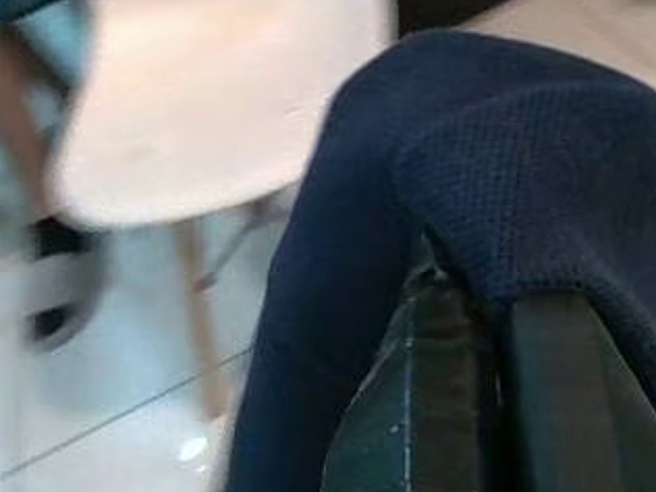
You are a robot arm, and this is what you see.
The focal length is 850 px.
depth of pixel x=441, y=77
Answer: 11.2 cm
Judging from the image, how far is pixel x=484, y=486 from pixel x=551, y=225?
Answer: 2.8 cm
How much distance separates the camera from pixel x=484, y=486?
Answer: 6.6 cm
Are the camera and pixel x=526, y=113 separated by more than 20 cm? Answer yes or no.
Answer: No
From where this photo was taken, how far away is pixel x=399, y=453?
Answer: 6.8 cm
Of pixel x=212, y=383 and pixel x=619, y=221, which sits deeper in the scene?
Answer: Pixel x=212, y=383
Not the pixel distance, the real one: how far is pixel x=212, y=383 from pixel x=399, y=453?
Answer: 103.5 cm
